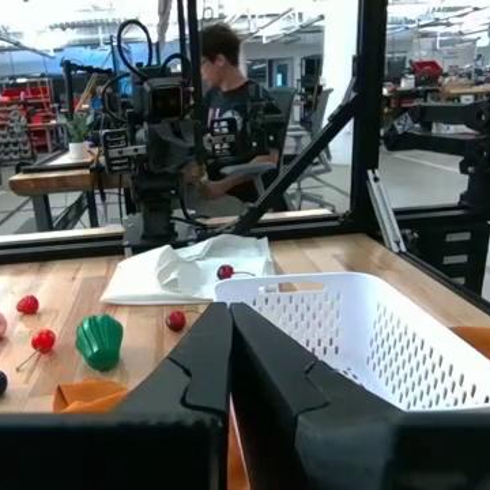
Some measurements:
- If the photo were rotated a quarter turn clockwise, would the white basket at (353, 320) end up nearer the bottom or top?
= bottom
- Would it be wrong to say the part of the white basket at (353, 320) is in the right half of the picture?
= no
